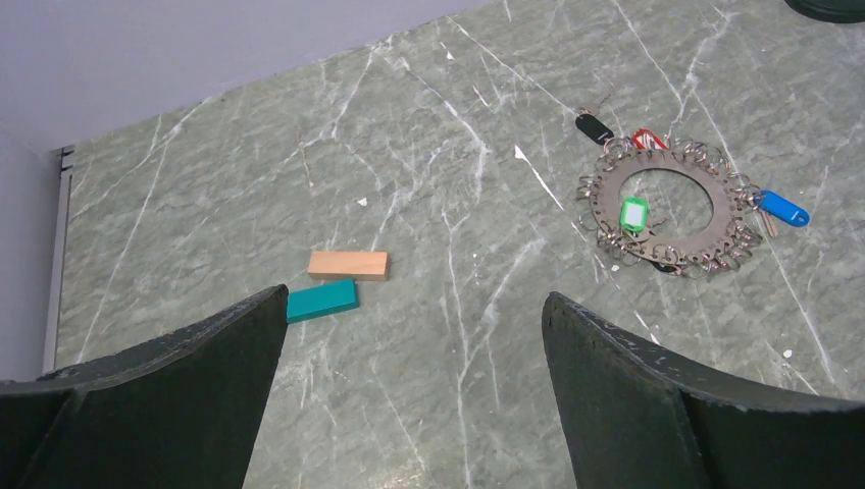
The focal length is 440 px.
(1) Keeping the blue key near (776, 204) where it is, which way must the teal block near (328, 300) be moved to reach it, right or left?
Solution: right
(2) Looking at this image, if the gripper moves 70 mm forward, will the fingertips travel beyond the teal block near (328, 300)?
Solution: no
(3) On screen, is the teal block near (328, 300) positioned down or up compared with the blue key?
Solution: down
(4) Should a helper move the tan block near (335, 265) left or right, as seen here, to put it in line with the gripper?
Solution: right
